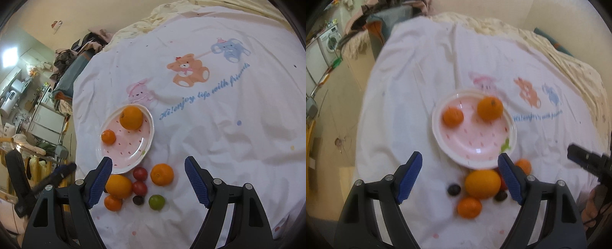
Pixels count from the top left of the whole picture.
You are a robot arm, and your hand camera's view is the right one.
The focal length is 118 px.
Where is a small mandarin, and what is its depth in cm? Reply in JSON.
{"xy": [452, 116], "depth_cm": 23.9}
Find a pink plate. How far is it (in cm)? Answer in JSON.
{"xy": [478, 145], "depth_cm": 25.4}
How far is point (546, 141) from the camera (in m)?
0.285
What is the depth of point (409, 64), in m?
0.315
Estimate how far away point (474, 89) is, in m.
0.300
